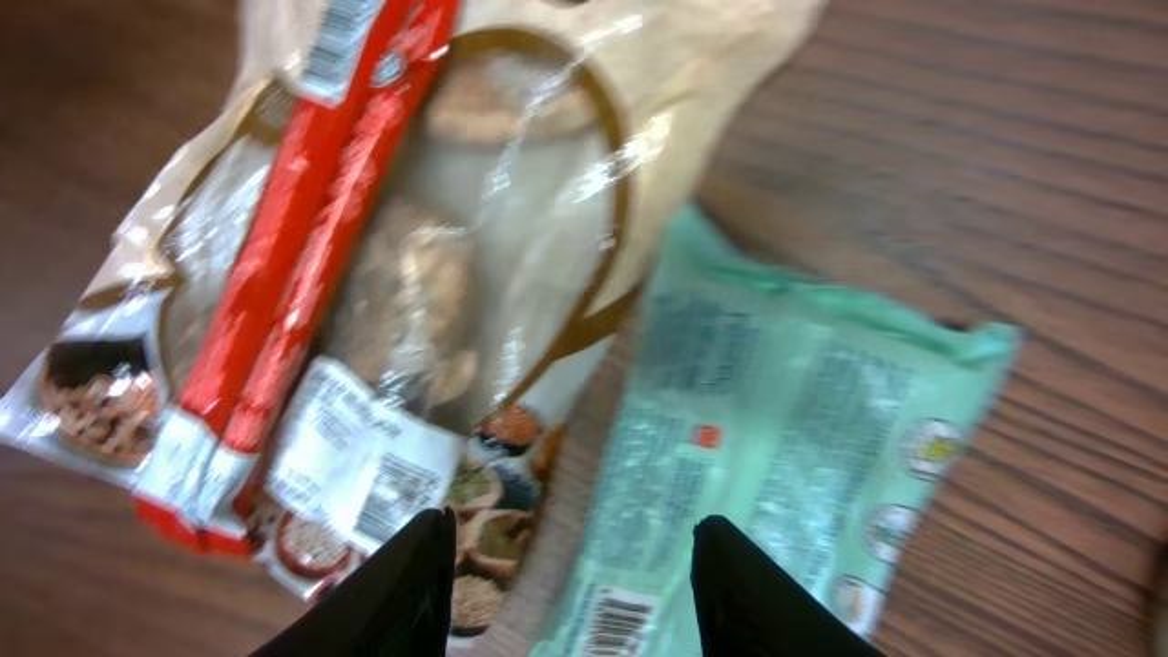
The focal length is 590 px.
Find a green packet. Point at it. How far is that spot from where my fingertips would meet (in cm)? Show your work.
Where the fingertips would meet: pixel (577, 543), depth ~ 9.5 cm
Green packet: pixel (809, 395), depth ~ 12.6 cm
Forward = object depth - fingertip depth = 12.6 - 9.5 = 3.1 cm
Right of the fingertips ~ 4.9 cm
Down from the fingertips ~ -2.0 cm
Straight-line distance = sqrt(forward**2 + right**2 + down**2) = sqrt(3.1**2 + 4.9**2 + (-2.0)**2) = 6.1 cm
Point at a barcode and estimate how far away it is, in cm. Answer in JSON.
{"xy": [334, 57], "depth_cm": 13.6}
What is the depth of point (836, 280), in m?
0.15
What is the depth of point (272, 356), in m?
0.14
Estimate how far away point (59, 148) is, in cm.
20.1
